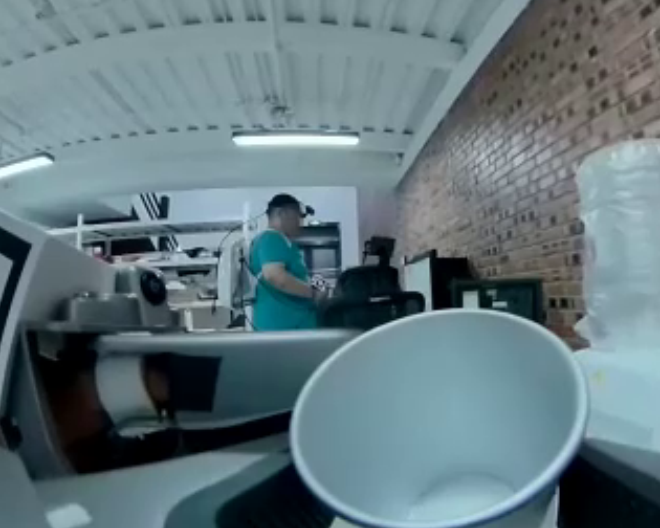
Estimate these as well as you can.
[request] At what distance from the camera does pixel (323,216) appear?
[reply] approx. 4.366 m
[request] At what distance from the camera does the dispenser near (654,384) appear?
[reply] approx. 0.302 m
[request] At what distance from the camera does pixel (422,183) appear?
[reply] approx. 2.833 m
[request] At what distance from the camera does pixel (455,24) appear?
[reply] approx. 1.792 m
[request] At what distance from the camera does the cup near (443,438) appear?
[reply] approx. 0.089 m
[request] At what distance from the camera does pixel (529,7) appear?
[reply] approx. 1.100 m
